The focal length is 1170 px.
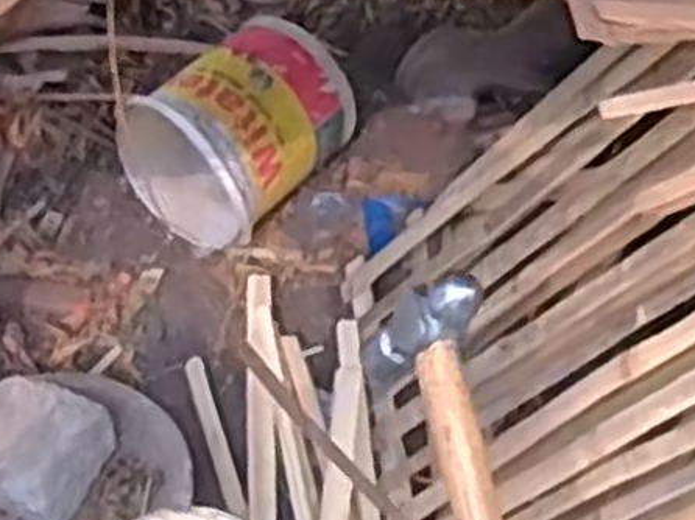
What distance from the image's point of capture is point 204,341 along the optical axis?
1.155 m

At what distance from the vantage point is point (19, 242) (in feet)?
4.004

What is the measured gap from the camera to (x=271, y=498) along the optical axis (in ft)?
3.412

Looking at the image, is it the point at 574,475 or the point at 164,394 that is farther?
the point at 164,394

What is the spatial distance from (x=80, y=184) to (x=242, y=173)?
10.30 inches

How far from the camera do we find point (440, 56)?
1287 mm

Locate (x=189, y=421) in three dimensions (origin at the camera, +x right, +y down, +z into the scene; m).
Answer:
(-0.149, 0.152, 1.088)

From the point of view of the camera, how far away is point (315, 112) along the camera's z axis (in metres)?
1.187

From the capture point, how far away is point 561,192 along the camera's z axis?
997mm

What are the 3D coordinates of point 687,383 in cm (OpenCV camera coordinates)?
(23.8, 8.7, 82.7)

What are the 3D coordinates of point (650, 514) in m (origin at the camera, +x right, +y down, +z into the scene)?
(0.209, 0.176, 0.813)

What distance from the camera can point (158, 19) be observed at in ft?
4.829

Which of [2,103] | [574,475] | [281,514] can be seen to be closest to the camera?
[574,475]

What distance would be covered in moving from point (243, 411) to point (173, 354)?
10.4 centimetres

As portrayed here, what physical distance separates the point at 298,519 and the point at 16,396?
0.267 meters

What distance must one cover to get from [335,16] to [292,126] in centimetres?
35.8

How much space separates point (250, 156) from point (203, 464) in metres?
0.301

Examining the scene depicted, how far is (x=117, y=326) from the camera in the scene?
1.162 meters

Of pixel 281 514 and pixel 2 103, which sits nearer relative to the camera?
pixel 281 514

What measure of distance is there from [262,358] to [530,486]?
0.323m

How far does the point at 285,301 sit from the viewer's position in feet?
3.830

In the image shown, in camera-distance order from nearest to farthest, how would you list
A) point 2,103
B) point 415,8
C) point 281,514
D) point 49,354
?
point 281,514
point 49,354
point 2,103
point 415,8

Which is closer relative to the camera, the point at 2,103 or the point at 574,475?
the point at 574,475
